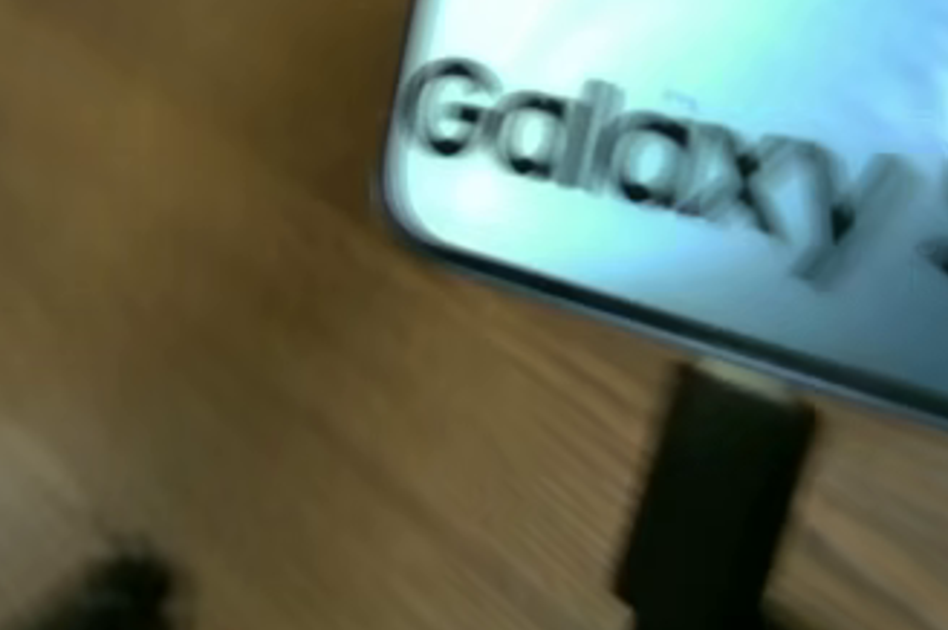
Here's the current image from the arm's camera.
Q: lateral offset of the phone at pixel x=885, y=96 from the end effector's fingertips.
31 millimetres to the right
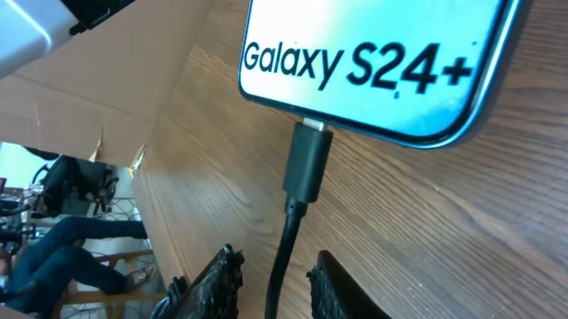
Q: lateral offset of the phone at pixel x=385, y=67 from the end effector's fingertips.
21 millimetres to the right
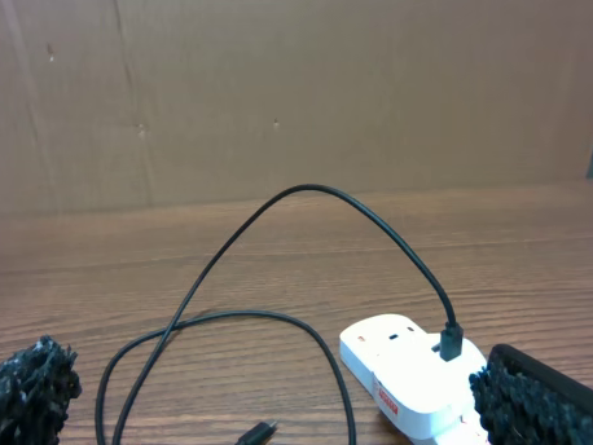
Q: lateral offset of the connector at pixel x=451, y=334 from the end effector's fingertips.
101 millimetres to the right
